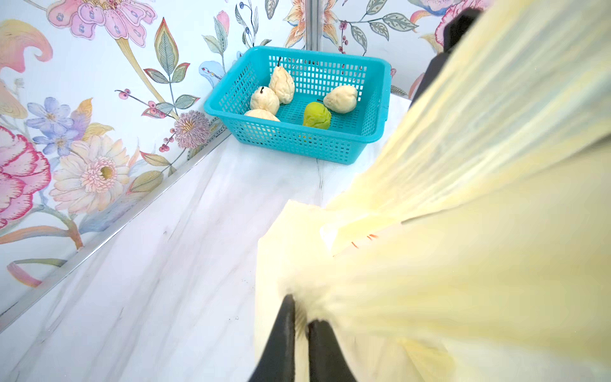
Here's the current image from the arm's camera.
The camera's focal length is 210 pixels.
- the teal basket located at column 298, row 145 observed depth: 0.429 metres.
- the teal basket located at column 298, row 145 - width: 0.349 metres.
